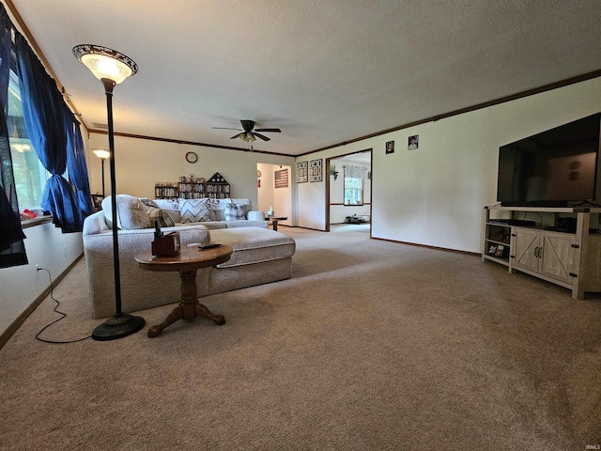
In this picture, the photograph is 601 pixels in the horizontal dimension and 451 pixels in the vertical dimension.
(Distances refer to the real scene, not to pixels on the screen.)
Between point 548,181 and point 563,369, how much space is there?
218cm

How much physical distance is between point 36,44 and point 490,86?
4.80m

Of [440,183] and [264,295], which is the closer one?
[264,295]

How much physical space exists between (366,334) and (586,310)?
71.2 inches

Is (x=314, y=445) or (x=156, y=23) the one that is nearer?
(x=314, y=445)

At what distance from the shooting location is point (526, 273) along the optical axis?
112 inches

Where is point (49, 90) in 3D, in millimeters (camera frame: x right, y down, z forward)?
(-2214, -1188, 2213)

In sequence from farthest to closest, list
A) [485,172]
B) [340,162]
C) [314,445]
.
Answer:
[340,162] > [485,172] > [314,445]

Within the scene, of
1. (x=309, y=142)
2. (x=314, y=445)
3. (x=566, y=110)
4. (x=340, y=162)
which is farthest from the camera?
(x=340, y=162)

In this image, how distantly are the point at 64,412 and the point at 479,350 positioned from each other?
2059 millimetres

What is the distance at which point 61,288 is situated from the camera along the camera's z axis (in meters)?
2.51

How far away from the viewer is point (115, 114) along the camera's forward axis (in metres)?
4.11

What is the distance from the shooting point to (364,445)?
90 cm

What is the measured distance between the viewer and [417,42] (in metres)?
2.23

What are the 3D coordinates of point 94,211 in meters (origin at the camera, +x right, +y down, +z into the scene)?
(-3.52, -0.23, 4.29)

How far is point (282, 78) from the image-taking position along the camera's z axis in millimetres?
2912

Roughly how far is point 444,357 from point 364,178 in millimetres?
8567

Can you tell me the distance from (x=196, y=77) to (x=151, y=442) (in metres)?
3.23

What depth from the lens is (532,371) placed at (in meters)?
1.28

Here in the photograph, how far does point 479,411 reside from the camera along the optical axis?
1.05 metres

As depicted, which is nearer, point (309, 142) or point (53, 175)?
point (53, 175)

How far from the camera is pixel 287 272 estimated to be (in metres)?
2.76

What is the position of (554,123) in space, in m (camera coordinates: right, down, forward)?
(3.07, -1.23, 3.03)
